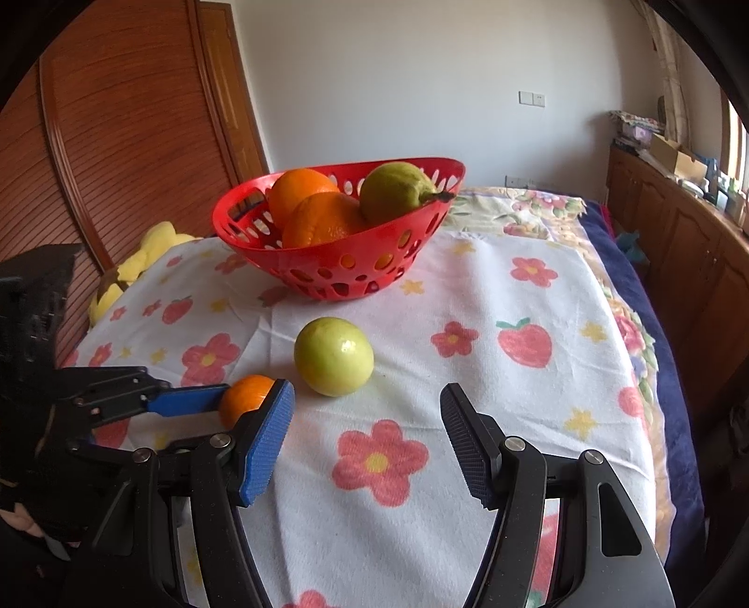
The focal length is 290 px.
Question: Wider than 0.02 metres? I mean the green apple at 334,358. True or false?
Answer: True.

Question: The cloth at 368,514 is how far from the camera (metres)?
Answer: The cloth at 368,514 sits about 0.131 metres away.

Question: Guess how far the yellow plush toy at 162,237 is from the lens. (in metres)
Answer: 0.594 metres or so.

